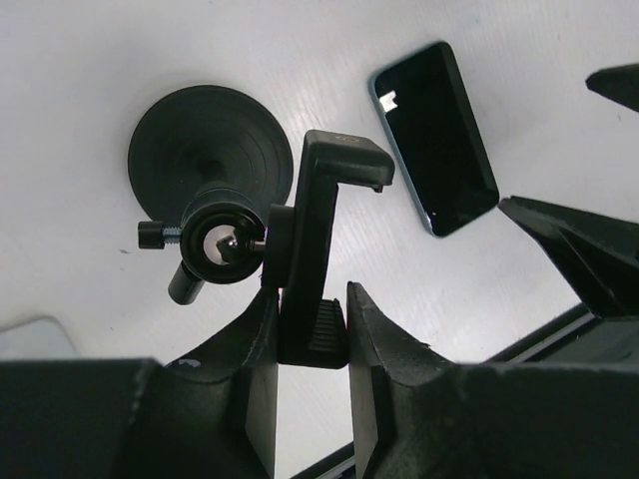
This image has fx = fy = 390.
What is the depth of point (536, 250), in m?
0.375
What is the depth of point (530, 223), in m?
0.203
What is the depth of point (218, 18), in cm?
25.5
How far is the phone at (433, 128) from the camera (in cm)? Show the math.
True size ≈ 14.4 cm
Edge pixels: (406, 58), (469, 222)
Size in the image = √((469 − 406)² + (222 − 58)²) = 176 px
Distance = focal length × true size / size in the image = 390 × 14.4 / 176 = 31.9 cm
